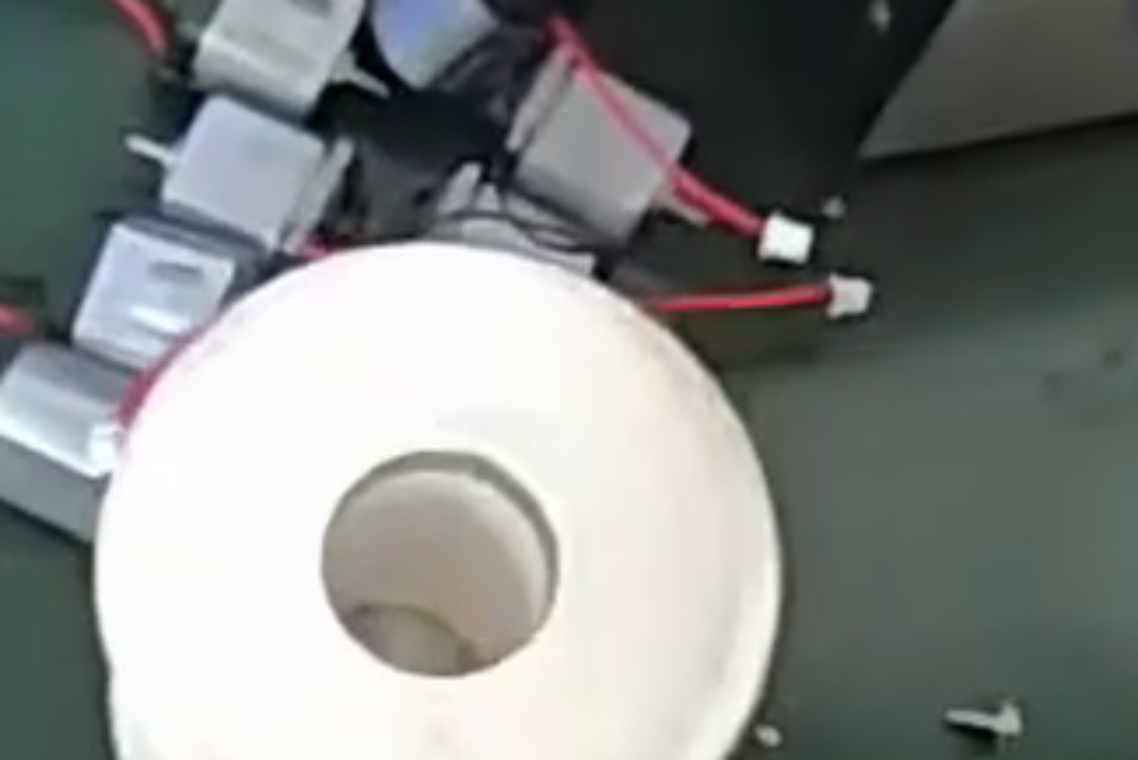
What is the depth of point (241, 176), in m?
0.302
